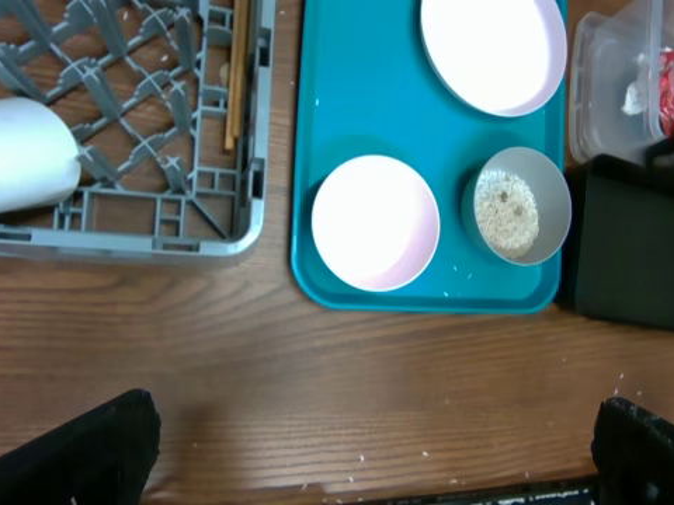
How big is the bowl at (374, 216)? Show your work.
Physical span: about 12.1 cm
Edges: (376, 156), (376, 291)
Span in pixels = 291 - 156 = 135 px
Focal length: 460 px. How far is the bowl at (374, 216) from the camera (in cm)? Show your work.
Distance = focal length * physical span / span in pixels = 460 * 12.1 / 135 = 41.2 cm
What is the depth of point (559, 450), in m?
0.52
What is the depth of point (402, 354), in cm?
46.0
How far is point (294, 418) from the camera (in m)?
0.42
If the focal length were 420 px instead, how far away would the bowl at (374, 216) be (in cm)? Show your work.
Distance = focal length * physical span / span in pixels = 420 * 12.1 / 135 = 37.6 cm
